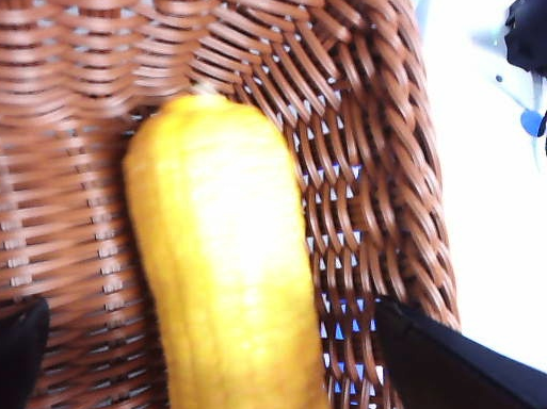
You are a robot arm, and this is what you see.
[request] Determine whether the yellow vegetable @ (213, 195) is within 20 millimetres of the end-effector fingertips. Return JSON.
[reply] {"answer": false}
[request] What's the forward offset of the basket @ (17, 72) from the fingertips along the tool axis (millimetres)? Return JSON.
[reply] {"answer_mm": 13}
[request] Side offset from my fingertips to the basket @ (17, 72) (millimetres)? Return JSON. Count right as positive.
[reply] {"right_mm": -49}
